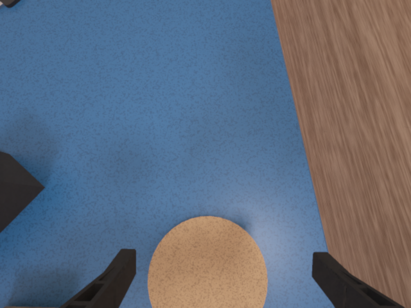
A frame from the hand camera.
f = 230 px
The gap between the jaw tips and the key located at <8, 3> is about 328 mm.
